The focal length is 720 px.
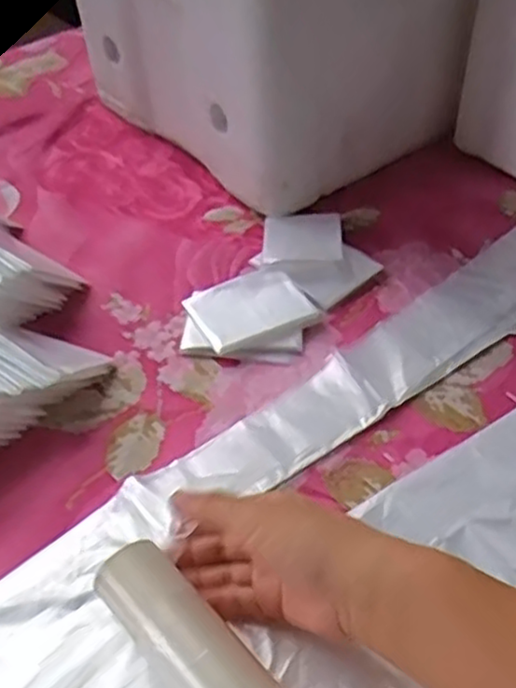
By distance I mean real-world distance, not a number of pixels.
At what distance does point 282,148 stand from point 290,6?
10.0cm

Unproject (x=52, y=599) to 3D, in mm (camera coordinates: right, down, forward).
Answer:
(-113, 143, 389)

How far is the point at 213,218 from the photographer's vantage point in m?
0.634

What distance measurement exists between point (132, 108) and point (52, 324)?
0.265m

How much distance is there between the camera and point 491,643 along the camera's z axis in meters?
0.288

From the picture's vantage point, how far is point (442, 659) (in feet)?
0.959

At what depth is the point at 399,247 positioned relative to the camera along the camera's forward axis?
598mm

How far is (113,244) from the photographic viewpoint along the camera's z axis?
24.27 inches

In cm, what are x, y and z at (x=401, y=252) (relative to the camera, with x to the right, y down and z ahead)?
(11.8, -7.1, 59.2)

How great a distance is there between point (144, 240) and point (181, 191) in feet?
0.236

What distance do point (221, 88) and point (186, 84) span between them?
51 mm

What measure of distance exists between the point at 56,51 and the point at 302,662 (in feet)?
2.361

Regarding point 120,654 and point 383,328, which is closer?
point 120,654

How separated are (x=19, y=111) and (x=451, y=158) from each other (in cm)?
42.0

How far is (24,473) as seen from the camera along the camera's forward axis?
457 millimetres

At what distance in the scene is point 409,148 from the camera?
2.193ft

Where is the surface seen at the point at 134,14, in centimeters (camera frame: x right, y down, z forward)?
(-9.7, -26.2, 64.6)

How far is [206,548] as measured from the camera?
389 millimetres

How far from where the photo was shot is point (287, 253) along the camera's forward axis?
0.576 m
